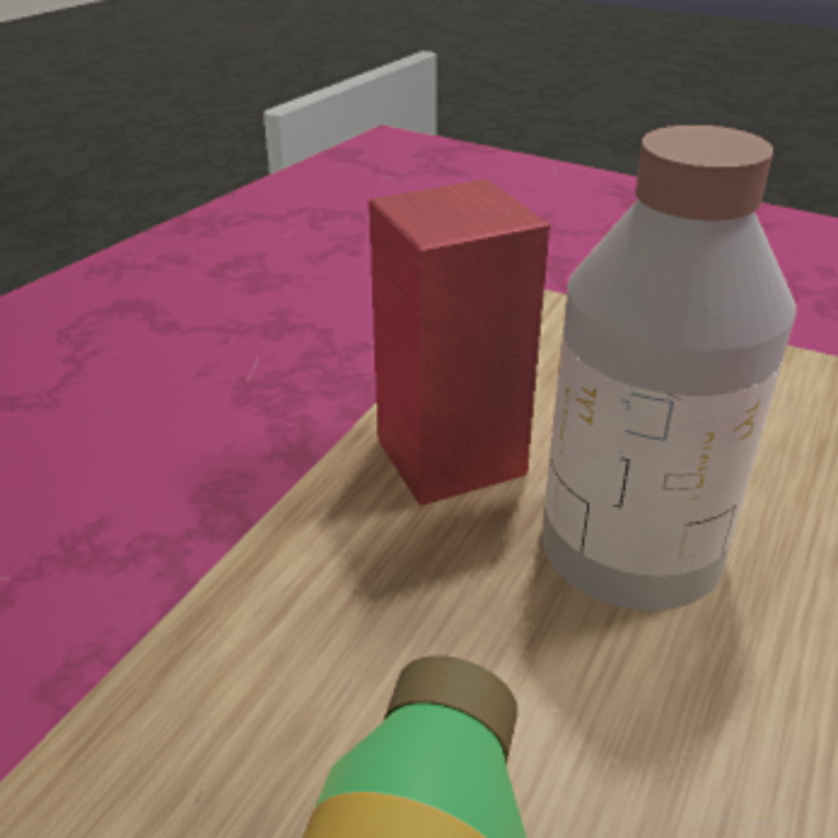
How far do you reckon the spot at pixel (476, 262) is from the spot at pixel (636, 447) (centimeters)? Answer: 7.1 cm
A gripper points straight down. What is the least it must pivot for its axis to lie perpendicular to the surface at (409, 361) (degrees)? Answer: 90°
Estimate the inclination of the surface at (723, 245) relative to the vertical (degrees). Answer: 32°
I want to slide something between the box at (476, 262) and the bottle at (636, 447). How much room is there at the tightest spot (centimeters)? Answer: 1.6 cm
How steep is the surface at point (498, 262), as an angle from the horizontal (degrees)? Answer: 90°
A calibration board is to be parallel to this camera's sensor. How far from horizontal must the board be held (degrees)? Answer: 54°
